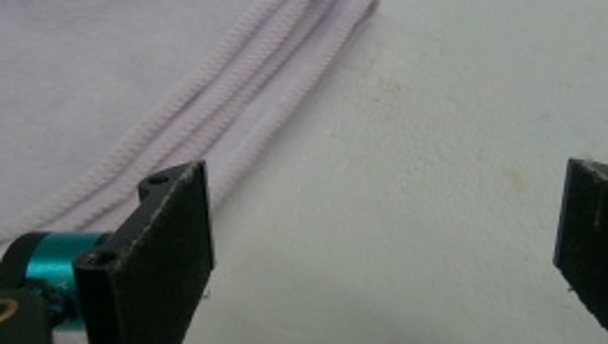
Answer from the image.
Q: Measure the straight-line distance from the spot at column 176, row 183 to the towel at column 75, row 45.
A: The Euclidean distance from the spot at column 176, row 183 to the towel at column 75, row 45 measures 14.6 cm.
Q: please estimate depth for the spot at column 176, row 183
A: The spot at column 176, row 183 appears at a camera distance of 9.0 cm.
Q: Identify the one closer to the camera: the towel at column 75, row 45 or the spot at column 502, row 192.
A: Of the two, the towel at column 75, row 45 and the spot at column 502, row 192, the one nearest the camera is the spot at column 502, row 192.
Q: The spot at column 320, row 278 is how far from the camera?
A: The spot at column 320, row 278 appears at a camera distance of 15.1 cm.
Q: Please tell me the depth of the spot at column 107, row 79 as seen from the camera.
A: From the lens, the spot at column 107, row 79 is about 20.0 cm away.
